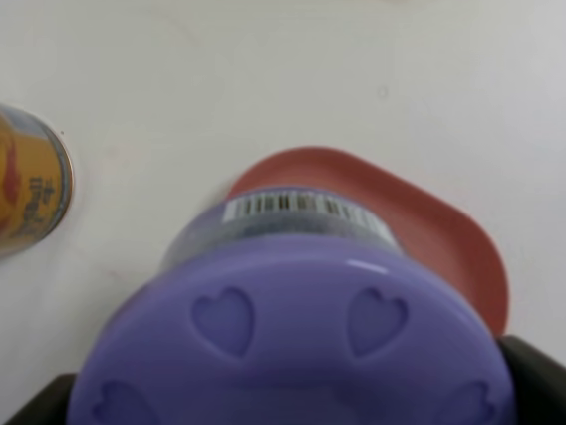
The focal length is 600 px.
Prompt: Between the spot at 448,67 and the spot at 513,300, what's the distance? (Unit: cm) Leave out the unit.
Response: 10.3

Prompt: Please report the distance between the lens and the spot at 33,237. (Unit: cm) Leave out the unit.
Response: 24.7

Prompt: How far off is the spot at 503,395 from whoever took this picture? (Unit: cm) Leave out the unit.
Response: 9.0

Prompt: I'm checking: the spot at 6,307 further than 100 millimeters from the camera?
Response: Yes

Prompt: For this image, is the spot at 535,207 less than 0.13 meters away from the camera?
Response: No

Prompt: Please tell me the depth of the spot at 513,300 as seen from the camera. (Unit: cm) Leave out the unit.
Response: 26.0

